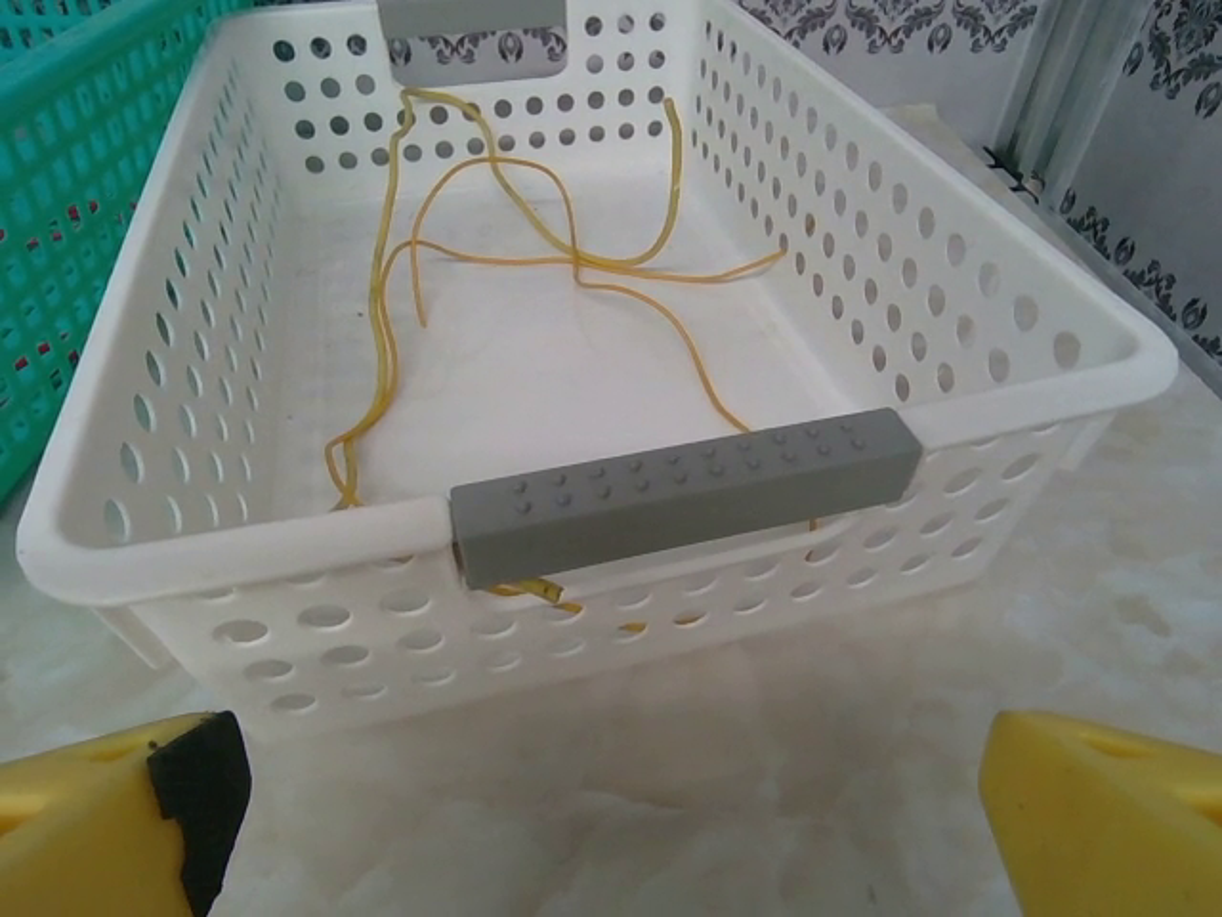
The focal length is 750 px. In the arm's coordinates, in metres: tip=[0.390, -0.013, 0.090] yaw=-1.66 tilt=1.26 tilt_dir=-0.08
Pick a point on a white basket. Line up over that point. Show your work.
White basket: at (176, 516)
Spot straight below the gripper: below the image
Offset right in the image ≈ -0.093 m
Offset up in the image ≈ 0.064 m
Image right, in the arm's axes = (cos(yaw), sin(yaw)) = (cos(-1.66), sin(-1.66)) = (-0.089, -0.996)
Image up, in the arm's axes = (-sin(yaw), cos(yaw)) = (0.996, -0.089)
Move = offset right × image right + offset up × image up = -0.093 × (-0.089, -0.996) + 0.064 × (0.996, -0.089) = (0.072, 0.087) m
New position = tip + move = (0.390, -0.013) + (0.072, 0.087) = (0.462, 0.074) m
Distance to move = √(0.072² + 0.087²) = 0.113 m
Lined up before moving (within 0.02 m)? 0.113 ≥ 0.02, so no
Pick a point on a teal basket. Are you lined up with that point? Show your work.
Teal basket: at (90, 67)
Spot straight below the gripper: below the image
Offset right in the image ≈ -0.145 m
Offset up in the image ≈ 0.184 m
Image right, in the arm's axes = (cos(yaw), sin(yaw)) = (cos(-1.66), sin(-1.66)) = (-0.089, -0.996)
Image up, in the arm's axes = (-sin(yaw), cos(yaw)) = (0.996, -0.089)
Move = offset right × image right + offset up × image up = -0.145 × (-0.089, -0.996) + 0.184 × (0.996, -0.089) = (0.196, 0.128) m
New position = tip + move = (0.390, -0.013) + (0.196, 0.128) = (0.586, 0.115) m
Distance to move = √(0.196² + 0.128²) = 0.234 m
Lined up (within 0.02 m)? 0.234 ≥ 0.02, so no
